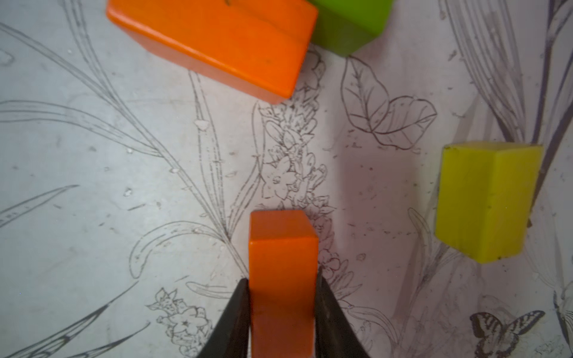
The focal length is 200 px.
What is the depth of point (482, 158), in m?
0.104
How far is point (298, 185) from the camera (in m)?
0.113
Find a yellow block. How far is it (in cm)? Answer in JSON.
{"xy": [488, 177], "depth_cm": 10.3}
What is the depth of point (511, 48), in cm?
12.1
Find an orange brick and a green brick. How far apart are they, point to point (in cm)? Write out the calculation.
Orange brick: pixel (283, 239), depth ~ 8.3 cm
Green brick: pixel (351, 23), depth ~ 7.4 cm
Difference across the image ~ 8.1 cm
Depth difference = 8.3 - 7.4 = 0.9 cm
Total distance = sqrt(difference across the image**2 + depth difference**2) = sqrt(8.1**2 + 0.9**2) = 8.1 cm
